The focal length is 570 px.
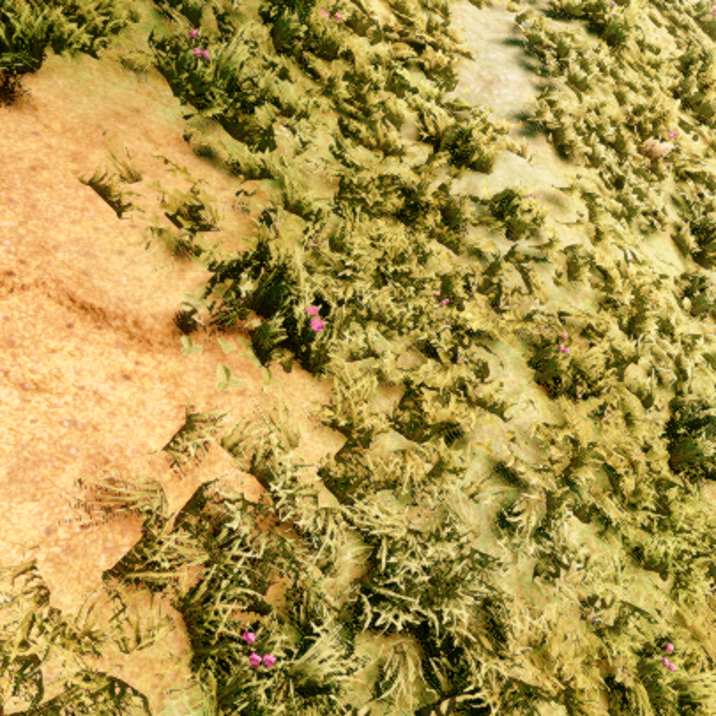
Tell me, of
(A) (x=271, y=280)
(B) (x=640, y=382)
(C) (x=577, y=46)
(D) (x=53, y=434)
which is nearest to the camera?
(D) (x=53, y=434)

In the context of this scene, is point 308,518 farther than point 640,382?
No

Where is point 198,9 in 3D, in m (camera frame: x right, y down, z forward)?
(-1.04, -2.32, 4.21)

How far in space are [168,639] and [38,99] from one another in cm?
271

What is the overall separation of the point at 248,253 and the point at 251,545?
1.65m

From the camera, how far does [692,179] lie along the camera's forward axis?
5363mm

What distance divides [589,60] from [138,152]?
4312mm

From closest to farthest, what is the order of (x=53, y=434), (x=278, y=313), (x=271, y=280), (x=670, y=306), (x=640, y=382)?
1. (x=53, y=434)
2. (x=278, y=313)
3. (x=271, y=280)
4. (x=640, y=382)
5. (x=670, y=306)

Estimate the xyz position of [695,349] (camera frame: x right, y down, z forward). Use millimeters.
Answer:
(2562, -64, 4048)

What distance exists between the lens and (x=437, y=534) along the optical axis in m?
2.46

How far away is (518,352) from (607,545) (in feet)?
3.89

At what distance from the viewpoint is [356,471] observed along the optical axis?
8.55 feet

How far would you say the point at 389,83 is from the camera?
4.70 meters

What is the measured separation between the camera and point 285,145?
384 centimetres

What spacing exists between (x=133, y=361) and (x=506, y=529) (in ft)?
6.01

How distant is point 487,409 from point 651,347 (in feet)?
5.65

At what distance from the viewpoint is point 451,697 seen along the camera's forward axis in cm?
201

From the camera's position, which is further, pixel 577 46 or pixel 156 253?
pixel 577 46

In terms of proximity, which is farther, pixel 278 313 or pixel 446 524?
pixel 278 313

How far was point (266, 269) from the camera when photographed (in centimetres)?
321

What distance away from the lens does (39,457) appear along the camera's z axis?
85.2 inches

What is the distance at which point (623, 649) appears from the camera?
2337 mm

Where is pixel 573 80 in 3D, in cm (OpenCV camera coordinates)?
(198, -250, 521)
